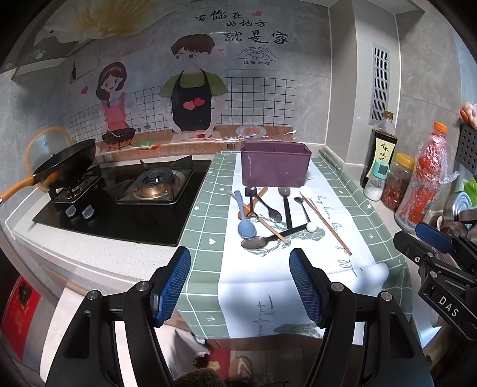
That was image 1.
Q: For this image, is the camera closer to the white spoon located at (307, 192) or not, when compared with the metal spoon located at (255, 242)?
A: no
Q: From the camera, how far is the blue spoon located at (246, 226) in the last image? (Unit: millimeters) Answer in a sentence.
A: It's roughly 373 mm from the lens.
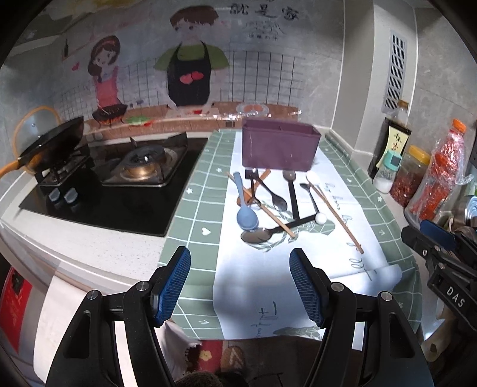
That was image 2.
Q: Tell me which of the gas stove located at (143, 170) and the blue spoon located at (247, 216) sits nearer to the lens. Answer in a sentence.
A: The blue spoon is the nearer one.
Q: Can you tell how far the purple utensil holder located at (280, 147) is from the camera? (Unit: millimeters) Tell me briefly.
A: Approximately 410 mm.
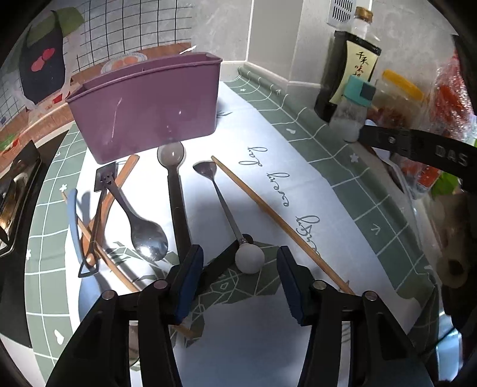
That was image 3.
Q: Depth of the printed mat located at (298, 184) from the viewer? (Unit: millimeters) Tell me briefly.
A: 194 mm or so.
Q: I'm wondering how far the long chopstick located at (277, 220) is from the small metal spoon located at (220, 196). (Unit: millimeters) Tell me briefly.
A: Somewhere around 58 mm.
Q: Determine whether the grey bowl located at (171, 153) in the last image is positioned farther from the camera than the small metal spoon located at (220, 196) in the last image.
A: yes
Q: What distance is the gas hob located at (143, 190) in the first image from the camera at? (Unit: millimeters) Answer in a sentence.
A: I'd say 467 mm.
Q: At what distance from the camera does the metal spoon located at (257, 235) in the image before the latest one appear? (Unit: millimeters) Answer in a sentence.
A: I'd estimate 286 mm.
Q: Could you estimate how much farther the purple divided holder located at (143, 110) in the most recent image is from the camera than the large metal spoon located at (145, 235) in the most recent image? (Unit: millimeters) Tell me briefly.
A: Roughly 25 mm.
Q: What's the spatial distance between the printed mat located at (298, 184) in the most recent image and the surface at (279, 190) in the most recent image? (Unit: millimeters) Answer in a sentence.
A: My estimate is 25 mm.
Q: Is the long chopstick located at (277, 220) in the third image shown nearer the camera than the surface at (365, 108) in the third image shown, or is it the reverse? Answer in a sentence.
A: The long chopstick located at (277, 220) in the third image shown is in front.
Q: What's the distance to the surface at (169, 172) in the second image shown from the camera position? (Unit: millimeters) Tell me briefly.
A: Around 409 mm.
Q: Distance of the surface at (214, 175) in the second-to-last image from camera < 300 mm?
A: no
